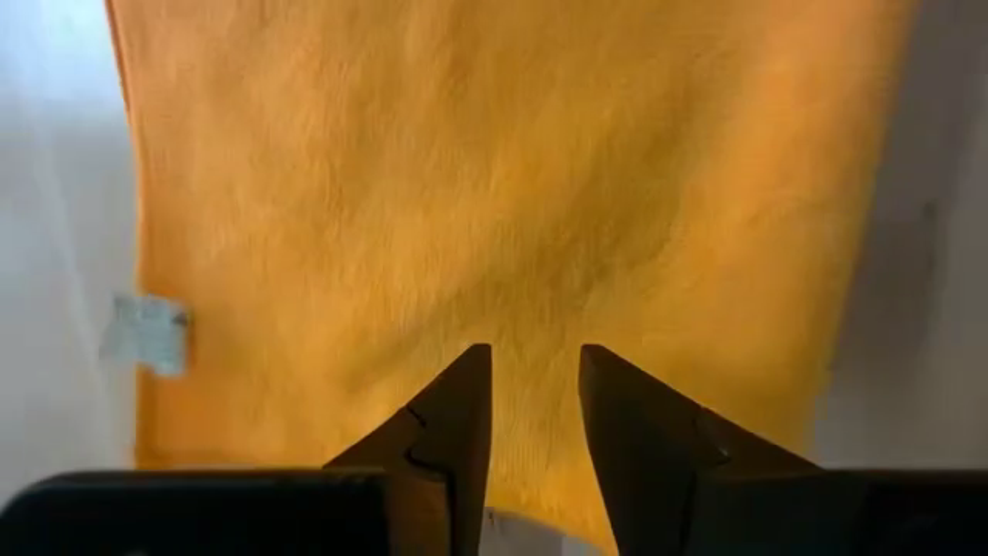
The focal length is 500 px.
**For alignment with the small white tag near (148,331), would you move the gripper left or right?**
Going by the photo, left.

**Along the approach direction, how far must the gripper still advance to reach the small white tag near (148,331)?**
Approx. 60 millimetres.

